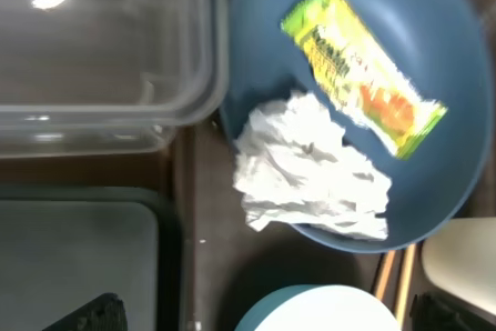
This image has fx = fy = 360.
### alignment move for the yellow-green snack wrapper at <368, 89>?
right 7.3 cm, then up 2.0 cm

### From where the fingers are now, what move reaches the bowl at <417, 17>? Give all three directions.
right 10.9 cm, then up 6.6 cm, then forward 21.5 cm

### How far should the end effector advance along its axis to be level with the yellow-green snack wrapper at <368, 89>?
18.8 cm

